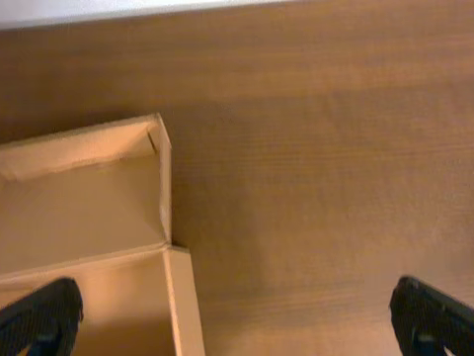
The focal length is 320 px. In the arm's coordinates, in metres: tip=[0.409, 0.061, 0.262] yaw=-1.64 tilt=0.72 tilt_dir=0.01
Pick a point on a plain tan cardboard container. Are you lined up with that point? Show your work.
Plain tan cardboard container: pixel (56, 212)
Going straight down, the gripper lands at: (253, 271)
Offset right in the picture ≈ -0.200 m
Offset up in the picture ≈ 0.055 m
Picture right, in the arm's axes = (cos(yaw), sin(yaw)) = (cos(-1.64), sin(-1.64)) = (-0.069, -0.998)
Picture up, in the arm's axes = (-sin(yaw), cos(yaw)) = (0.998, -0.069)
Move = offset right × picture right + offset up × picture up = -0.200 × (-0.069, -0.998) + 0.055 × (0.998, -0.069) = (0.069, 0.196) m
Target = tip + move = (0.409, 0.061) + (0.069, 0.196) = (0.478, 0.257) m
Distance to move = √(0.069² + 0.196²) = 0.208 m
Lined up (within 0.02 m)? 0.208 ≥ 0.02, so no
